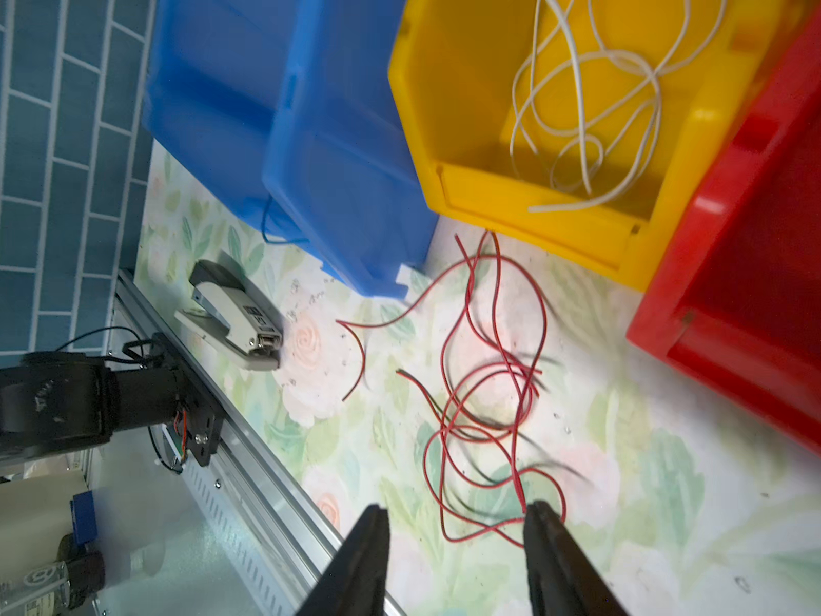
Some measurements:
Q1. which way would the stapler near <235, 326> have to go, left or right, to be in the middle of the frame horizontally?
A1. Right

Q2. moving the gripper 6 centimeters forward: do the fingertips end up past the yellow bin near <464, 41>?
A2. No

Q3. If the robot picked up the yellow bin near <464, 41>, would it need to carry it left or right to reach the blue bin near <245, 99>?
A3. Left

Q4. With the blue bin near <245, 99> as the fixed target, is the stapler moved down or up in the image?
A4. Up

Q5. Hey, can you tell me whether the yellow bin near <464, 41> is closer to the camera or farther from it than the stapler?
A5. Closer

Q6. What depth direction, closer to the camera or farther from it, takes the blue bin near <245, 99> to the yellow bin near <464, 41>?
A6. Closer

